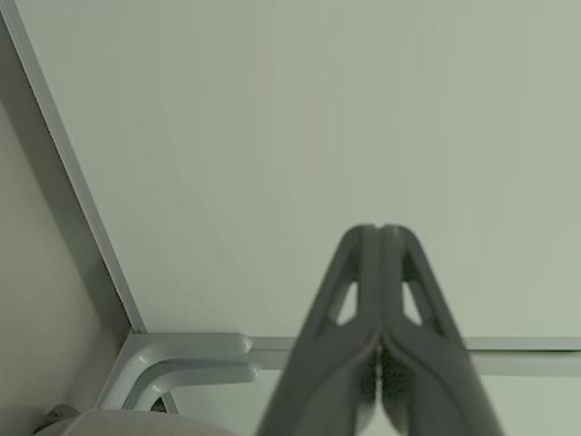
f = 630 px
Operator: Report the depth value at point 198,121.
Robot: 72.6 cm from the camera.
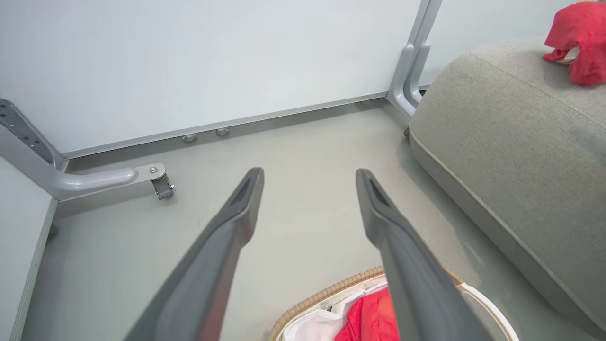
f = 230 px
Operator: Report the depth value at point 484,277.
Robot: 47.2 cm from the camera.
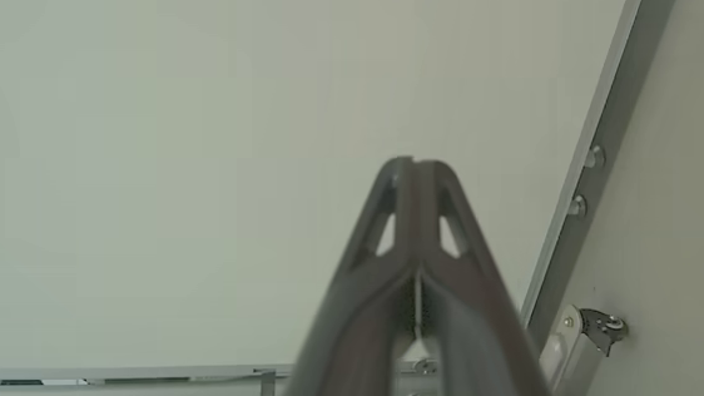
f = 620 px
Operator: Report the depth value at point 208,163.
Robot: 78.4 cm from the camera.
